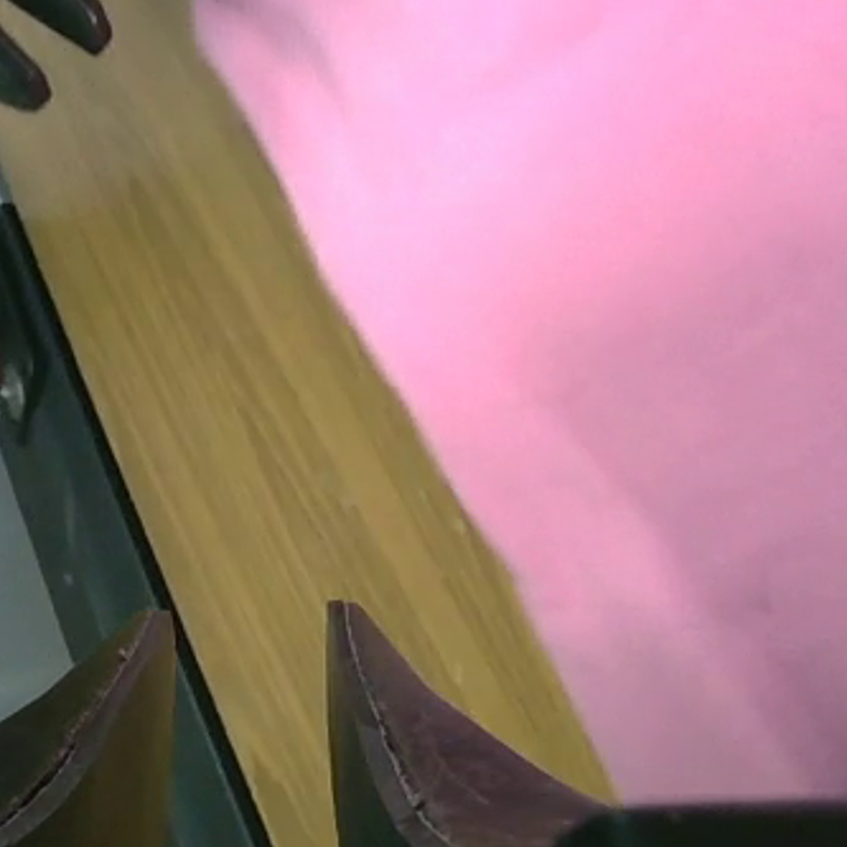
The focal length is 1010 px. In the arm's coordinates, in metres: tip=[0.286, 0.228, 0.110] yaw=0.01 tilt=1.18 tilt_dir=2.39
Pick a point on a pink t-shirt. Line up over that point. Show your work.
Pink t-shirt: at (789, 235)
Going straight down, the gripper lands at: (636, 553)
Gap right in the image ≈ 0.032 m
Gap up in the image ≈ 0.056 m
Image right, in the arm's axes = (cos(yaw), sin(yaw)) = (cos(0.01), sin(0.01)) = (1.000, 0.010)
Image up, in the arm's axes = (-sin(yaw), cos(yaw)) = (-0.010, 1.000)
Move = gap right × image right + gap up × image up = 0.032 × (1.000, 0.010) + 0.056 × (-0.010, 1.000) = (0.031, 0.056) m
Goal = tip + move = (0.286, 0.228) + (0.031, 0.056) = (0.317, 0.284) m
Length of the move = √(0.031² + 0.056²) = 0.064 m
Lined up before moving (within 0.02 m)? 0.064 ≥ 0.02, so no
